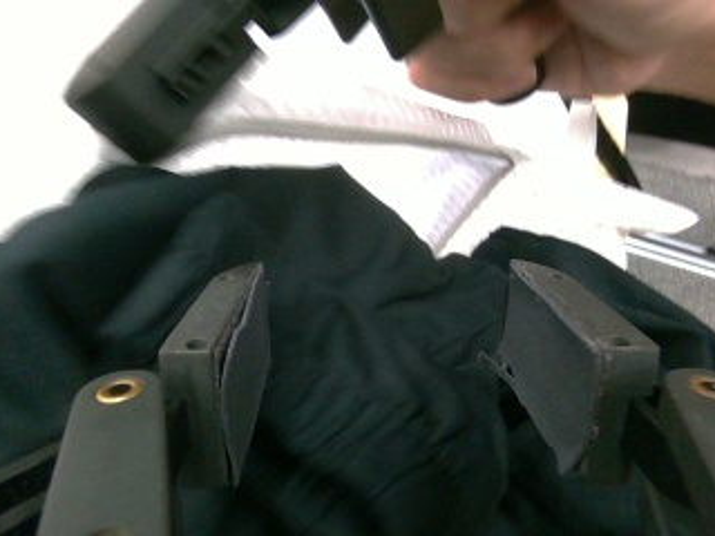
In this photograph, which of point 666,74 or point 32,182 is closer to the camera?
point 666,74

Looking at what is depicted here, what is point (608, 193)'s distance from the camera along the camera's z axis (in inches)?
9.66

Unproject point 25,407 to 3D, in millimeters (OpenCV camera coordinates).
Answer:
(-60, 25, 85)

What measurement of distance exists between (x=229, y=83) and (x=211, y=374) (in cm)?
6.9

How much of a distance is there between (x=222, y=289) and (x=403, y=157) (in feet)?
0.59

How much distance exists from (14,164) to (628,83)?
27.6 centimetres

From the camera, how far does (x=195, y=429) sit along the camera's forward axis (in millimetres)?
69

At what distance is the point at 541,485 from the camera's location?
0.16 metres

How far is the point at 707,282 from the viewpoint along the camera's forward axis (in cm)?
119.4

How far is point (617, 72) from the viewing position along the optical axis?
0.16 metres

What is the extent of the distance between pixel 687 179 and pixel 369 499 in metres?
1.60

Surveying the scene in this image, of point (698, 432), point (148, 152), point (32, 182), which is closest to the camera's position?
point (698, 432)

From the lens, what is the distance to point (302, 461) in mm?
115

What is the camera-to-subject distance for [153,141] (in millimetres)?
104

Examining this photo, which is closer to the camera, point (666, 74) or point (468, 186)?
point (666, 74)

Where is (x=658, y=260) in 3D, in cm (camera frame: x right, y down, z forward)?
(73.6, -1.9, 120.9)

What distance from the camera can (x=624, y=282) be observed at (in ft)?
0.68
